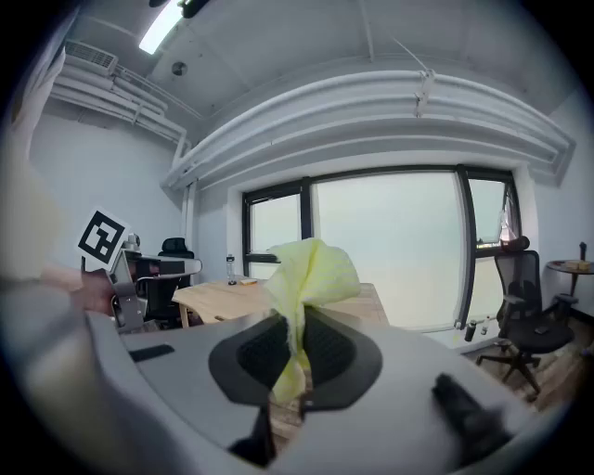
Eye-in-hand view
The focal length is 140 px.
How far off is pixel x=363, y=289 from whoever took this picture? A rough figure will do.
3 feet.
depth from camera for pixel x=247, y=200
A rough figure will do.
6 feet.
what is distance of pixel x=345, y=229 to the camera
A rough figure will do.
5 feet.
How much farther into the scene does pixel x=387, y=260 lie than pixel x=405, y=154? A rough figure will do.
1 foot.
